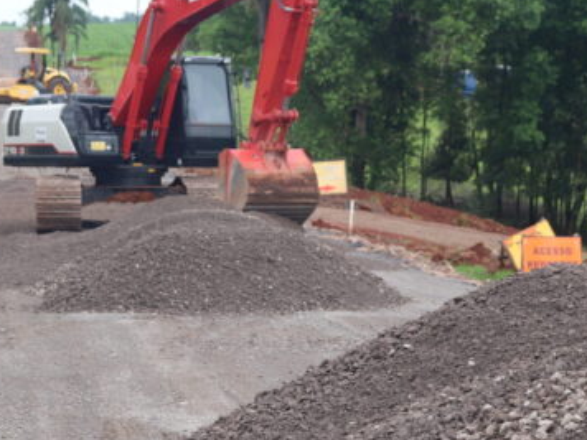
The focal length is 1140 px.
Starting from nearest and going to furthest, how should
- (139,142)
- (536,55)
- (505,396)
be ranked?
(505,396) < (139,142) < (536,55)

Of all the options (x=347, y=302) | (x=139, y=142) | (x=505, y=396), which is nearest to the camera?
(x=505, y=396)

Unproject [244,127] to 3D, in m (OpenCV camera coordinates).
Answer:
(-2.45, -4.64, 57.37)

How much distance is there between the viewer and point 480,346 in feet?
28.4

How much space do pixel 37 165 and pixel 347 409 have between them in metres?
16.2

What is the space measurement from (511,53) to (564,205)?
7.28 meters

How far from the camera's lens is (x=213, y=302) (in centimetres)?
1518

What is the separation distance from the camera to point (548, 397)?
650 cm

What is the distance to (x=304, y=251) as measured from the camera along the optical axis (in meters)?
16.9

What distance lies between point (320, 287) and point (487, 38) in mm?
28762

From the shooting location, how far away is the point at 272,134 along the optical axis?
17.9 meters

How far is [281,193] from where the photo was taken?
17959 mm

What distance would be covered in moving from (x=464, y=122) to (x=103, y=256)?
3211 cm

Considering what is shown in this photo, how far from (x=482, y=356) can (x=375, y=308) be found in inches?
290

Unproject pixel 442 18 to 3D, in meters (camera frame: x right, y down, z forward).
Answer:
(4.95, -6.71, 38.73)

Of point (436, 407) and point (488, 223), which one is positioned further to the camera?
point (488, 223)

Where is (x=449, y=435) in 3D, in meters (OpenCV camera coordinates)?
(0.86, 1.20, 6.44)

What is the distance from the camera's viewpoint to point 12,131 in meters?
23.3

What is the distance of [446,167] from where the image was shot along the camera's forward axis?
5010 cm

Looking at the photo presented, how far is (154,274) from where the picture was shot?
15.7m

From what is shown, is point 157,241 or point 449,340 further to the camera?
point 157,241

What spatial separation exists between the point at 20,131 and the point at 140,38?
3505 mm

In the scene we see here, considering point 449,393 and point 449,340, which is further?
point 449,340
